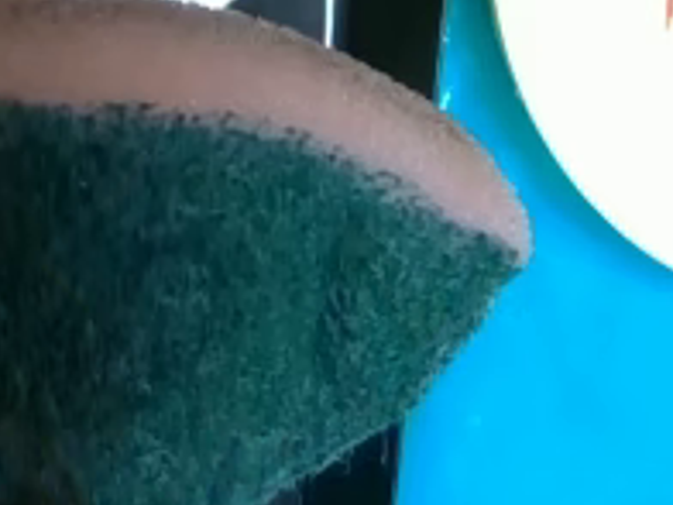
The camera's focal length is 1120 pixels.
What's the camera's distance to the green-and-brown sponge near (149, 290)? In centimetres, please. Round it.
About 8 cm.

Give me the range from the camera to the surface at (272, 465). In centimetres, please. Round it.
About 8 cm.

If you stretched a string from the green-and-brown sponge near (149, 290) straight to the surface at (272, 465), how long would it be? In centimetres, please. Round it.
About 2 cm.

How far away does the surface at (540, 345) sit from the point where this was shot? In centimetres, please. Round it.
About 31 cm.

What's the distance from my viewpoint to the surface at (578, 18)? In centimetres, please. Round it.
About 29 cm.

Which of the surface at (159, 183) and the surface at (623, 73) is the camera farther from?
The surface at (623, 73).

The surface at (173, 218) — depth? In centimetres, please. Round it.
About 7 cm.

